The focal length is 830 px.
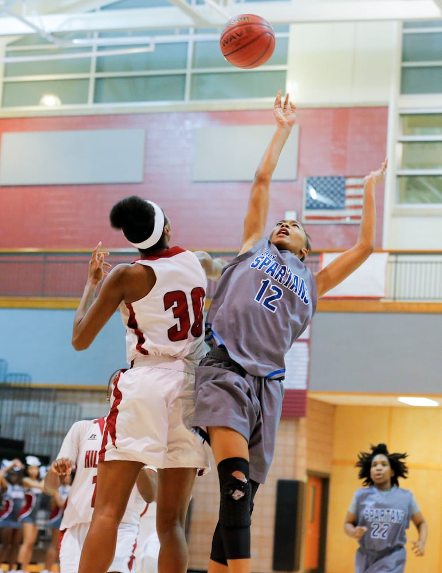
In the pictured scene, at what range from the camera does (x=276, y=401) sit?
348 cm

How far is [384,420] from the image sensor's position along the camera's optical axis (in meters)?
15.7

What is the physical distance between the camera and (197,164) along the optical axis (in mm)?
16547

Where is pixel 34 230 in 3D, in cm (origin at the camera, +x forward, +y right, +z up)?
(1714, -385, 115)

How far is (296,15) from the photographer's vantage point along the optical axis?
1500 cm

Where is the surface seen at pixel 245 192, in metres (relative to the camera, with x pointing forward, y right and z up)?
(16.20, 0.47, 1.84)

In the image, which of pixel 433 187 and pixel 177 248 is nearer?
pixel 177 248

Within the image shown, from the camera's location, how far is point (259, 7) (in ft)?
50.2

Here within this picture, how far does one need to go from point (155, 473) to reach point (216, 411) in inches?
57.7

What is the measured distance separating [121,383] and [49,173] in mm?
14327

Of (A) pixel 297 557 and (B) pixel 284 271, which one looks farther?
(A) pixel 297 557

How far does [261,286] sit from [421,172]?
1300cm

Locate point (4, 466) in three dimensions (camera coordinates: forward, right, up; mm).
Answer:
(12336, -3220, -2679)

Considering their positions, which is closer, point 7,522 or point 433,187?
point 7,522

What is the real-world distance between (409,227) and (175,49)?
6.14 metres

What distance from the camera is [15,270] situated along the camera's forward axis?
1598 cm

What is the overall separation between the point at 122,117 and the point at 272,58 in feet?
10.8

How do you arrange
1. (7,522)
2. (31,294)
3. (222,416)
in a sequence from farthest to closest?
(31,294) → (7,522) → (222,416)

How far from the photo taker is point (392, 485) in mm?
8383

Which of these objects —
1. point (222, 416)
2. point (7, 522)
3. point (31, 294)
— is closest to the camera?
point (222, 416)

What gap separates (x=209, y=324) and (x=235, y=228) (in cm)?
1260

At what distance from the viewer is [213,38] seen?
1692cm

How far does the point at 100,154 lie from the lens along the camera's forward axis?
1705cm
